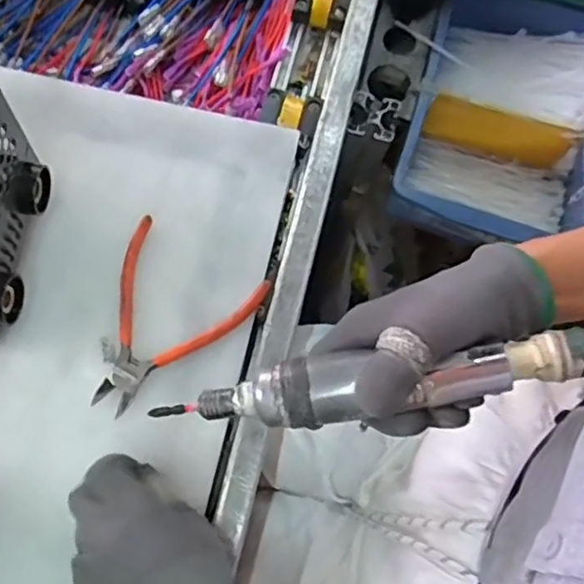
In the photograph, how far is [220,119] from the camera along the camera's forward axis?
21.23 inches

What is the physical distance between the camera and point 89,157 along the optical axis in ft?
1.685

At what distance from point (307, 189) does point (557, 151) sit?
0.841 ft

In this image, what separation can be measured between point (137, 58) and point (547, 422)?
458 millimetres

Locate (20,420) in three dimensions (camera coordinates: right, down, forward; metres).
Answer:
(-0.194, 0.092, 0.448)

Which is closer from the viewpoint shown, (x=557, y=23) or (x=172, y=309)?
(x=172, y=309)

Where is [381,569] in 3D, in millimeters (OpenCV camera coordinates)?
(60, 195, 470)

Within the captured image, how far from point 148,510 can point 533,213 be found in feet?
1.484

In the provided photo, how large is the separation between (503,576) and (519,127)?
0.391 m

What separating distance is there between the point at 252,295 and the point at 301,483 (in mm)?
194

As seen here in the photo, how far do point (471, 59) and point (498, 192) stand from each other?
13.0 centimetres

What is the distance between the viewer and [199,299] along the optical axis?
1.610ft

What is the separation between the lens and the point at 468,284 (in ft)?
1.255

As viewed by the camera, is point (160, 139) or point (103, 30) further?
point (103, 30)

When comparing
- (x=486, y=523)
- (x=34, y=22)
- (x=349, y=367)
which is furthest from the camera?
(x=34, y=22)

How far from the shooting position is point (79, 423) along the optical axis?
0.453m

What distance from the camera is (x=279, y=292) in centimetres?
49.0

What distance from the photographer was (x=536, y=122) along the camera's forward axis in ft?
1.968

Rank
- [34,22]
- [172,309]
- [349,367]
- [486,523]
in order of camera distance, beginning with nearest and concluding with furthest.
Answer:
[349,367]
[486,523]
[172,309]
[34,22]

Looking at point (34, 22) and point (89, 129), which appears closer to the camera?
point (89, 129)

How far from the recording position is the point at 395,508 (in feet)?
1.598

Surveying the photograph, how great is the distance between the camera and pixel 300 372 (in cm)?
39.1

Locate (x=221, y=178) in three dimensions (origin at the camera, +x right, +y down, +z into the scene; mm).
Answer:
(-57, -89, 510)
